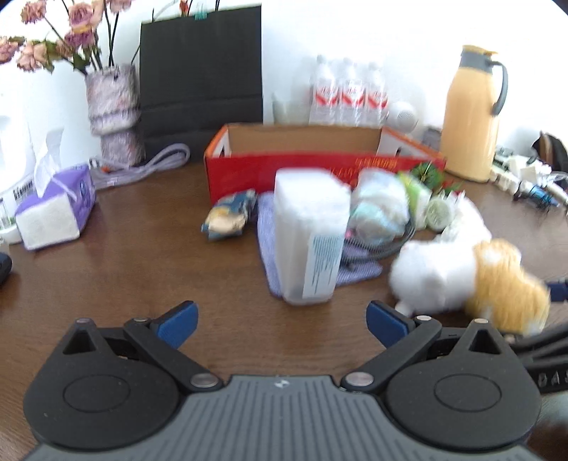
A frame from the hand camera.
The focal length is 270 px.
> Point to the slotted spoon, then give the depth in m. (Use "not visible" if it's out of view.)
not visible
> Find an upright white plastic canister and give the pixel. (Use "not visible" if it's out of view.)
(309, 242)
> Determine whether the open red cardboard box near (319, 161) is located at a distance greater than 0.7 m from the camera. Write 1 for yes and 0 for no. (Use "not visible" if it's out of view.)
0
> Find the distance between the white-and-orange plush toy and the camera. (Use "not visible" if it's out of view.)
0.158 m
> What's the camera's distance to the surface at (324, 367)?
0.153 m
